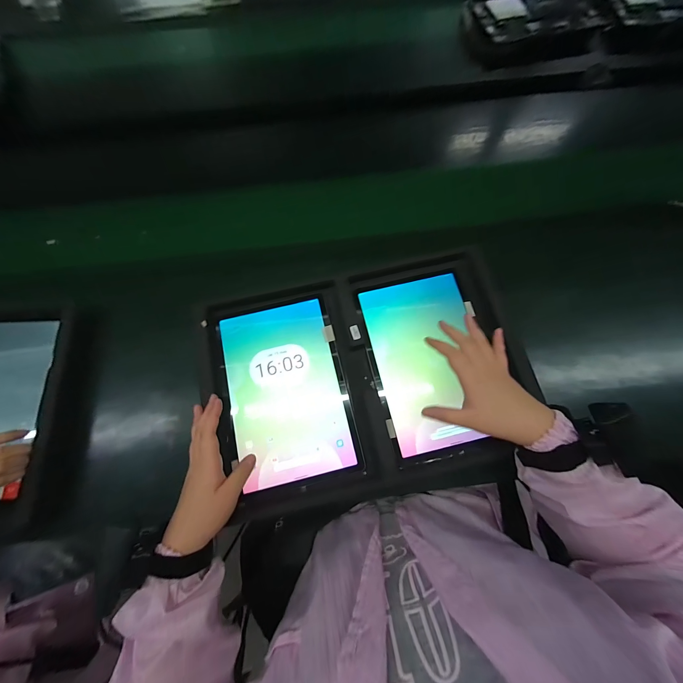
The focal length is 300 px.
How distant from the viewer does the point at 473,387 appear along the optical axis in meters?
0.353

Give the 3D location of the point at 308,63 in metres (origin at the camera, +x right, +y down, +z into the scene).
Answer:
(-0.109, -0.920, 0.987)

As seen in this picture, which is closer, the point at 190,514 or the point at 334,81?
the point at 190,514

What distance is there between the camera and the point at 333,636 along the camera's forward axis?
24.0 centimetres

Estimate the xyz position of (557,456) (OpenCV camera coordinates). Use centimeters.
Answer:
(22.7, 12.0, 31.4)

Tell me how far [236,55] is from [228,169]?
13.05 inches

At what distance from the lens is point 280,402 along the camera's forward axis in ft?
1.337

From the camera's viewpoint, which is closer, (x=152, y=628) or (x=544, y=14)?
(x=152, y=628)

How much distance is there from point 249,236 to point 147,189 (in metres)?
0.562

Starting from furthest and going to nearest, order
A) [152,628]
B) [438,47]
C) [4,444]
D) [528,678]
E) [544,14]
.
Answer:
[438,47]
[544,14]
[4,444]
[152,628]
[528,678]

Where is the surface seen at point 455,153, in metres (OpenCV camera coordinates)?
(0.440, -0.729, 1.156)

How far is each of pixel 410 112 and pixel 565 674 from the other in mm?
1355

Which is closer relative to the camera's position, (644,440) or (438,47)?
(438,47)

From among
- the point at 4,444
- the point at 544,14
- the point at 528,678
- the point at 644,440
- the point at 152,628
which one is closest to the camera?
the point at 528,678

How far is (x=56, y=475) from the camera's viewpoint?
0.387 metres

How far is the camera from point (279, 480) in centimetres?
37.7

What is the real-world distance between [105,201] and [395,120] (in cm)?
100.1

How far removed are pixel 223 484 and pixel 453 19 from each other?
4.074ft

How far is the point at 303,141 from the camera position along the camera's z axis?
115.5 cm

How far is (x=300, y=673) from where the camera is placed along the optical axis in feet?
0.729

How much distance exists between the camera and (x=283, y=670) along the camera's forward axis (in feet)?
0.752

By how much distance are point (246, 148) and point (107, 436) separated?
1122 mm

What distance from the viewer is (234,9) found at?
0.867 m
